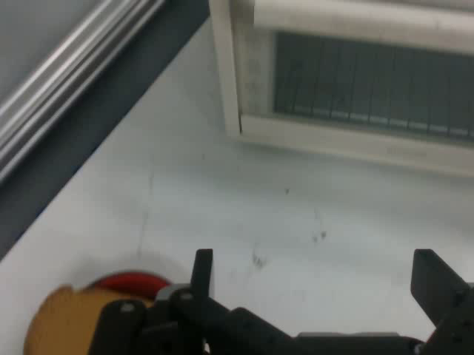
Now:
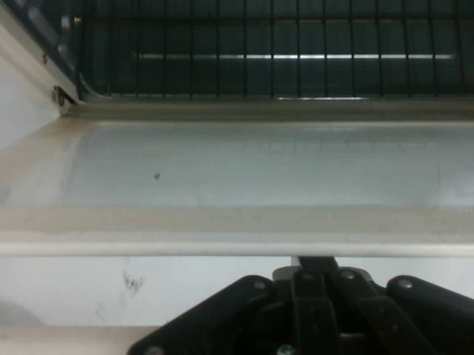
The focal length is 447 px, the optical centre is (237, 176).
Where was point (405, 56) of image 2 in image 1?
out of view
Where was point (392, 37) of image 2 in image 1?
out of view
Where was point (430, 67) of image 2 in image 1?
out of view
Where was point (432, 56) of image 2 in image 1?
out of view
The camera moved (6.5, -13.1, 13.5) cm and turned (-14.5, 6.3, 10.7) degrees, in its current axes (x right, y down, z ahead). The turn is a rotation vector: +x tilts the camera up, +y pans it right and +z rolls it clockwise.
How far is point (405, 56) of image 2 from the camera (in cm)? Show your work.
Match in image 1: out of view, so can't triangulate
Depth ≈ 41.8 cm
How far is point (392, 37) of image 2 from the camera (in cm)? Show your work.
Match in image 1: out of view, so can't triangulate
Depth ≈ 42.0 cm
